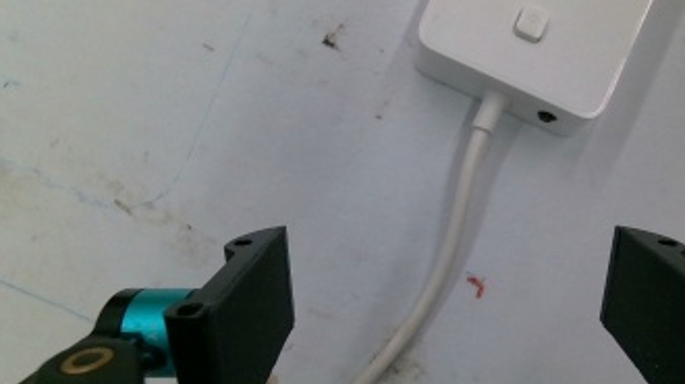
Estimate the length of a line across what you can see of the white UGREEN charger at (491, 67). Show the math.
Physical span ≈ 8.7 cm
Edge pixels: (418, 67), (621, 67)
Span in the image = 621 - 418 = 203 px
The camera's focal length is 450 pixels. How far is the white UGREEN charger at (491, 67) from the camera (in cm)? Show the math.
Distance = focal length · physical span / span in the image = 450 · 8.7 / 203 = 19.3 cm
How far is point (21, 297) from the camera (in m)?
0.214
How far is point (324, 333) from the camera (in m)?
0.216
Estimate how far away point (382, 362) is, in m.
0.213
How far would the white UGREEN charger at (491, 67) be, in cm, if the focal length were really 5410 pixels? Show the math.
Distance = focal length · physical span / span in the image = 5410 · 8.7 / 203 = 231.9 cm
